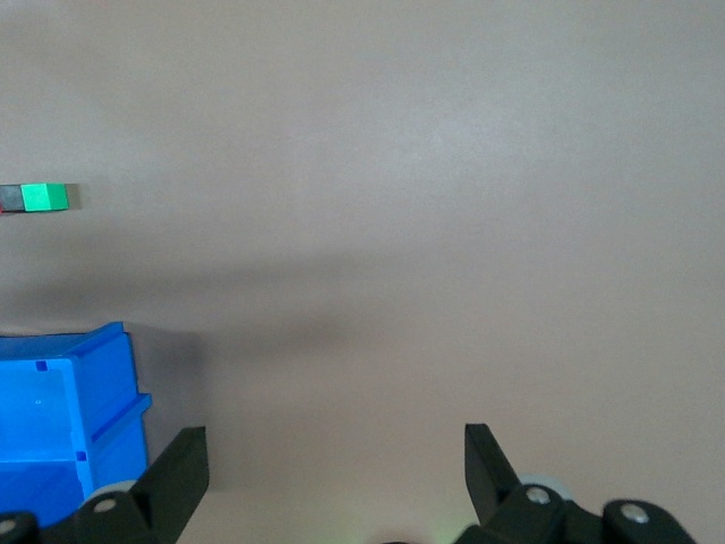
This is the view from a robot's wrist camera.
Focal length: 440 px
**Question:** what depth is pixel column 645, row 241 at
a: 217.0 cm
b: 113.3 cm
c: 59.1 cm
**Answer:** c

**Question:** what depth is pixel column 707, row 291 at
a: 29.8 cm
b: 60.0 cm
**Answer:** b

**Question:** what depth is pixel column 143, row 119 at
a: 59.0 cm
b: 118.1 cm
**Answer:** a

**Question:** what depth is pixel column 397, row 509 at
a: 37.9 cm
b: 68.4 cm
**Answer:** b

